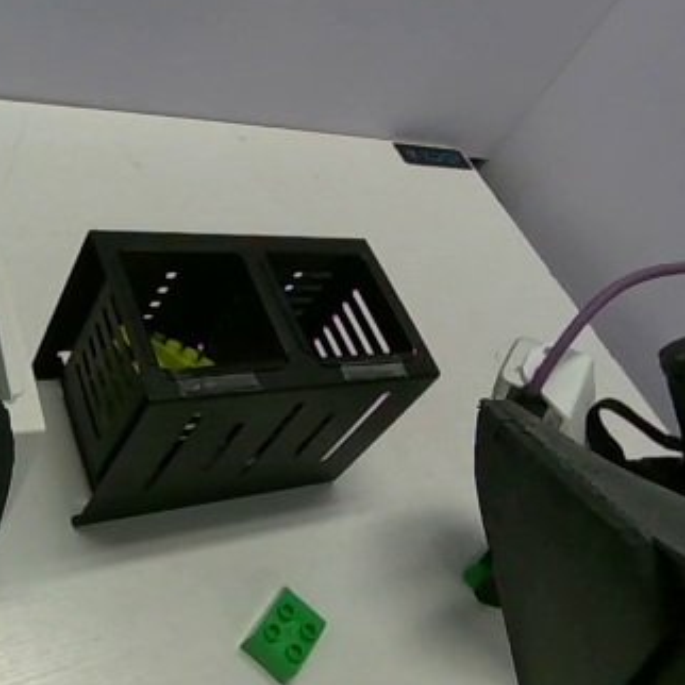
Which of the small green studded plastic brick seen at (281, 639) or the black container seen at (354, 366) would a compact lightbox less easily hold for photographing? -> the black container
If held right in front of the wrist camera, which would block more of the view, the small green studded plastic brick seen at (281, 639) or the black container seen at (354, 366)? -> the black container
